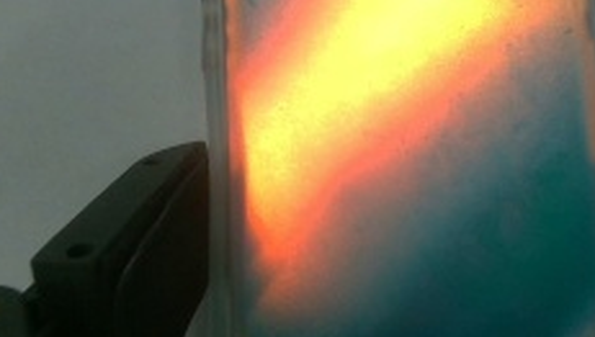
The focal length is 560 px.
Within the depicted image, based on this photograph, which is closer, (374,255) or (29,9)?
(374,255)

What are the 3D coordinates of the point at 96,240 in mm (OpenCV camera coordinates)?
(-23, 8, 68)

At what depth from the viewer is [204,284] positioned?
3.51 inches

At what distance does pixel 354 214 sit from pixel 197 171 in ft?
0.081

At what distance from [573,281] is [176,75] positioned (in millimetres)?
80

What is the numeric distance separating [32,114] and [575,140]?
100 mm

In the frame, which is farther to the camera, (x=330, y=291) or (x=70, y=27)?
(x=70, y=27)

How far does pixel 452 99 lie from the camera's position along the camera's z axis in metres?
0.085

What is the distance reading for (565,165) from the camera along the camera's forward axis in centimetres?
8.0

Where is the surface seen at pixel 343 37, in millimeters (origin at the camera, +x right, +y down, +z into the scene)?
(8, -21, 88)

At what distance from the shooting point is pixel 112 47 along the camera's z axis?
115mm

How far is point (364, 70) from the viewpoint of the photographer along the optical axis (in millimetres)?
87

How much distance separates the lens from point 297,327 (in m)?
0.084

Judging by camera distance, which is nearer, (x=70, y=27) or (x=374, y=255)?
(x=374, y=255)

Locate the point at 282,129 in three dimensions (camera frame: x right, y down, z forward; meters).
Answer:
(-0.002, -0.006, 0.089)

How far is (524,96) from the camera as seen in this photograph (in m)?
0.083

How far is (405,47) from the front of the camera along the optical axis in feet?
0.285

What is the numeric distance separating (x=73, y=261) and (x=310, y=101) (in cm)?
4.1

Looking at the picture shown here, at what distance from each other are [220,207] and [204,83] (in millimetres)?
28

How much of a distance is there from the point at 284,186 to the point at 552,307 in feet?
0.143

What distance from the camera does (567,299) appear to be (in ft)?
0.254
